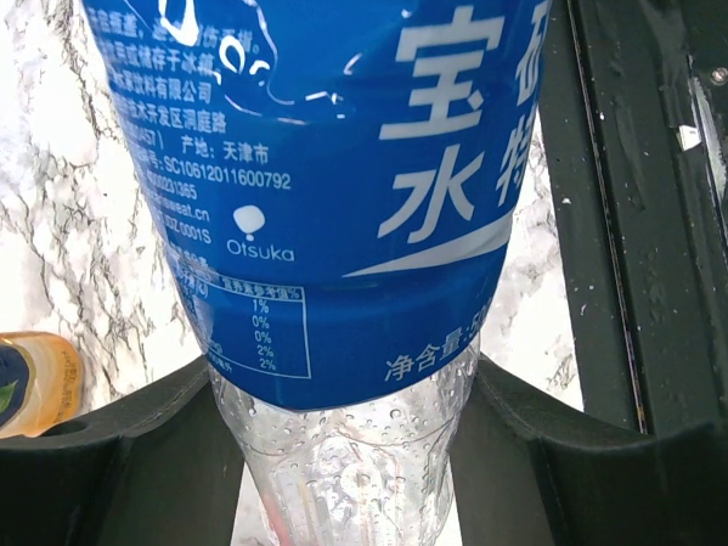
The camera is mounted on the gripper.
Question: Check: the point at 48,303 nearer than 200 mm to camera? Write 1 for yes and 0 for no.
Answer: 0

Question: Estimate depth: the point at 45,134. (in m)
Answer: 0.340 m

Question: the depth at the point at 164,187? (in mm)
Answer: 61 mm

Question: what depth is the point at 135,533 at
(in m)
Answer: 0.069 m

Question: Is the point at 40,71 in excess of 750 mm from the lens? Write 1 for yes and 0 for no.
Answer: 0

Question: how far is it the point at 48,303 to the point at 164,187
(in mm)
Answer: 326 mm

